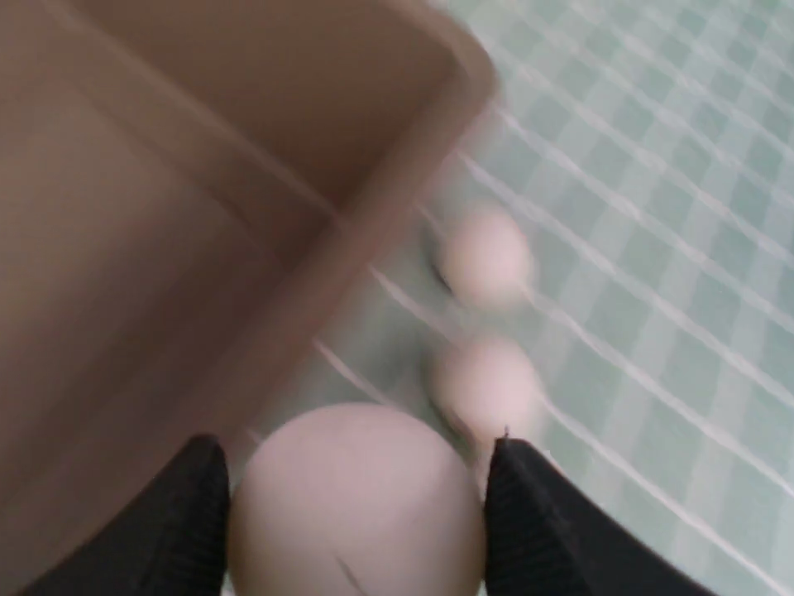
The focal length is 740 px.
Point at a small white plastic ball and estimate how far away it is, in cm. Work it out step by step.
Location: (487, 259)
Edges: (461, 222), (514, 305)
Span in the image = √((514 - 461)² + (305 - 222)²) = 98 px
Actual span ≈ 4.5 cm
Distance = focal length · actual span / span in the image = 740 · 4.5 / 98 = 34.0 cm
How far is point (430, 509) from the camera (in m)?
0.106
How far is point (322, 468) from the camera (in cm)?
10.8
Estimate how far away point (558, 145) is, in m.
0.417
